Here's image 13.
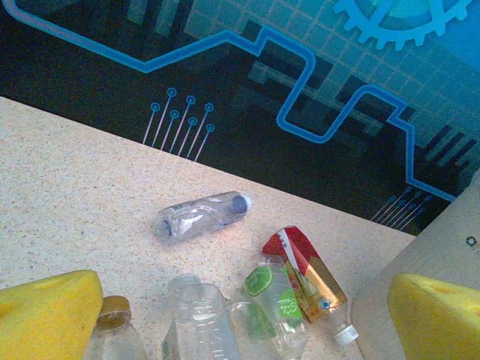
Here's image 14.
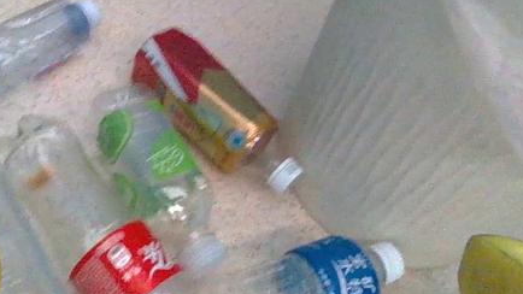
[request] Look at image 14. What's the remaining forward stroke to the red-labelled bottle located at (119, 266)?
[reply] Roughly 13.7 cm ahead of the tips.
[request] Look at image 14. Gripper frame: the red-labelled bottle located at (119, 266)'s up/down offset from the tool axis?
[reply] Moving 15.8 cm down aligns it.
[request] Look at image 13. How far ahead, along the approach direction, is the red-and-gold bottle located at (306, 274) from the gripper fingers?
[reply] 25.4 cm along the approach axis.
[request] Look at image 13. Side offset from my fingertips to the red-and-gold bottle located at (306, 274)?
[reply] Approximately 9.2 cm right.
